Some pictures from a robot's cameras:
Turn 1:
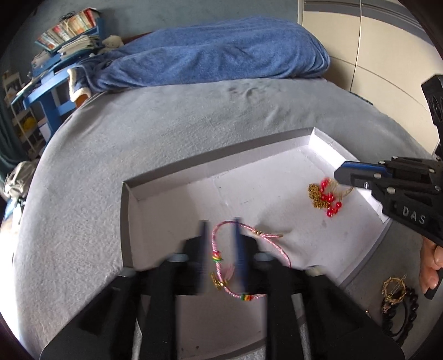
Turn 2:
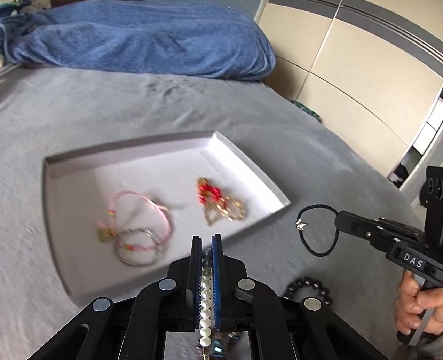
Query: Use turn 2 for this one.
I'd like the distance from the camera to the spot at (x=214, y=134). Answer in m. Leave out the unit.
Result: 0.384
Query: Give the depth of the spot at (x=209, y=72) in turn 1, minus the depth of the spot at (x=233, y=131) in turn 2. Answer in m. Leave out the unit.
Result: 0.139
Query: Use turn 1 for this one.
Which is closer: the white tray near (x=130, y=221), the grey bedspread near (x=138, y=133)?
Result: white tray
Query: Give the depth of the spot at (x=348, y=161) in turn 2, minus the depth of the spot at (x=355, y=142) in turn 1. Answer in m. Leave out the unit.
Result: 0.338
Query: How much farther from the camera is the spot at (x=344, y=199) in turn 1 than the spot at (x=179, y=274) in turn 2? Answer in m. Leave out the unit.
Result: 0.099
